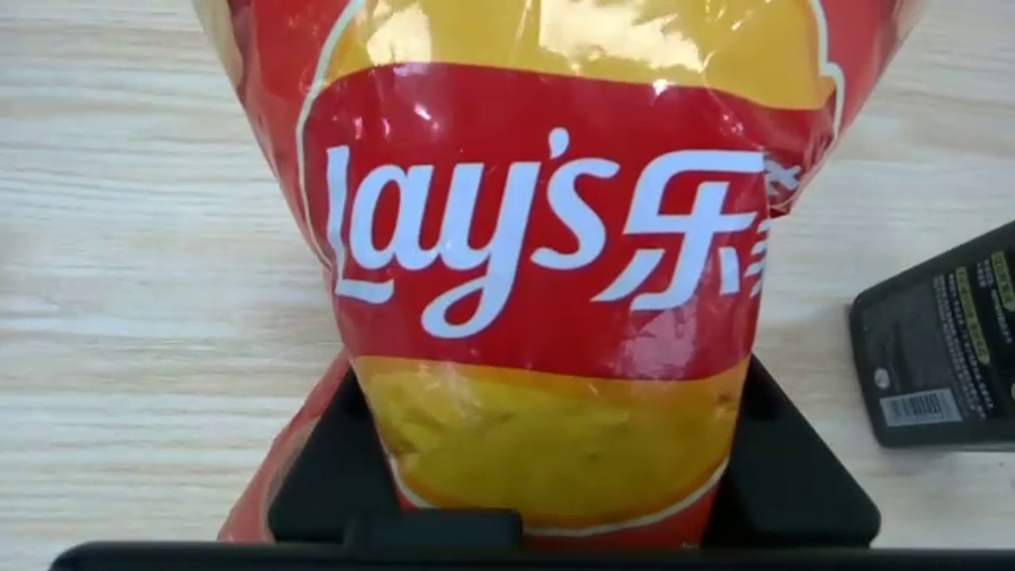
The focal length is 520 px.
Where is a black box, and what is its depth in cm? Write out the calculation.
Pixel: (944, 357)
Edge pixels: (931, 259), (931, 446)
Span in pixels = 446 − 259 = 187 px
Actual span ≈ 6.6 cm
Depth = focal length × actual span ÷ span in pixels = 520 × 6.6 ÷ 187 = 18.4 cm
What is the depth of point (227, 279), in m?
0.218
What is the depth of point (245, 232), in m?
0.225
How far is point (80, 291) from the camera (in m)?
0.215
